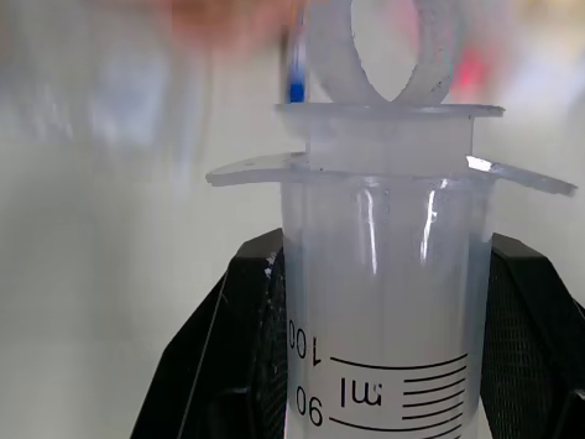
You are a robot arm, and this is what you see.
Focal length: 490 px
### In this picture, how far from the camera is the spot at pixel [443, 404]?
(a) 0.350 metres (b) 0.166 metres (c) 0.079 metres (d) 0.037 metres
(c) 0.079 metres

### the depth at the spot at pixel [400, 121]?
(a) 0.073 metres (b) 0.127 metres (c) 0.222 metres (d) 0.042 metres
(a) 0.073 metres

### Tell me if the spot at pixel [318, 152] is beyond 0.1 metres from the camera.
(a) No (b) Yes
(a) No

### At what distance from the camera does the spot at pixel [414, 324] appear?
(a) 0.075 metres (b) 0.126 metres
(a) 0.075 metres

